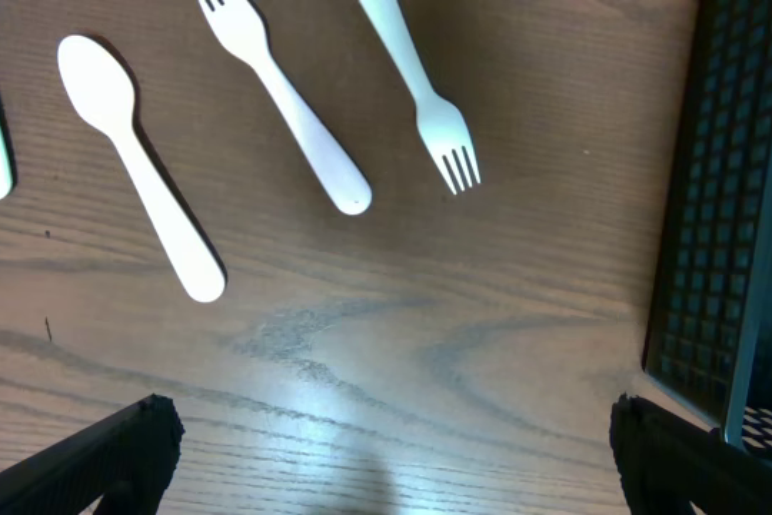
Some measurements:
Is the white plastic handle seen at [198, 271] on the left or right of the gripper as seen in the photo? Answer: left
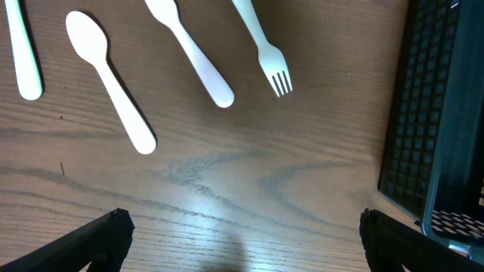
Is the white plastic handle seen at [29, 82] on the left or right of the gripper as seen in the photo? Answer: left
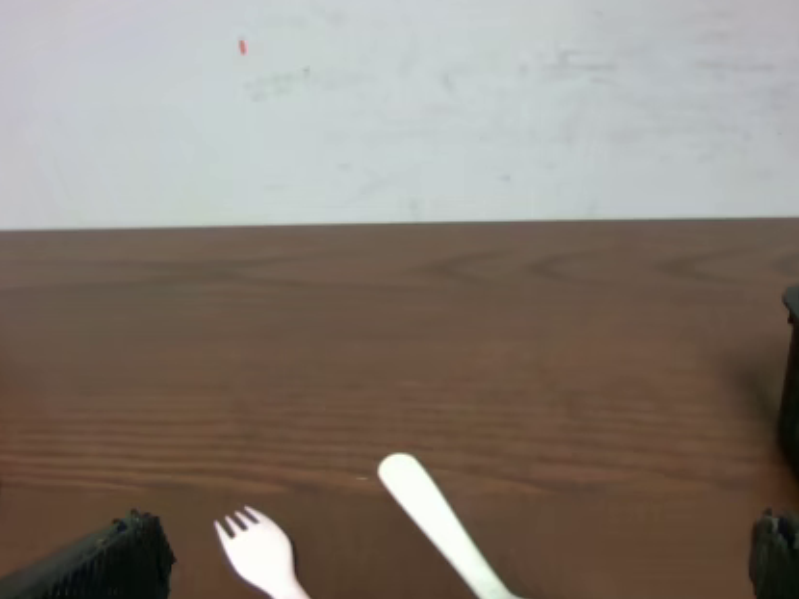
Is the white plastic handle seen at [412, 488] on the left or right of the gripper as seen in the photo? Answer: left
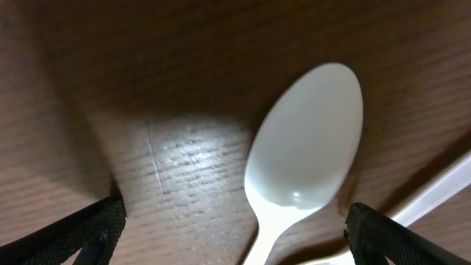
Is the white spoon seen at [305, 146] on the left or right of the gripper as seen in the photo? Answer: right
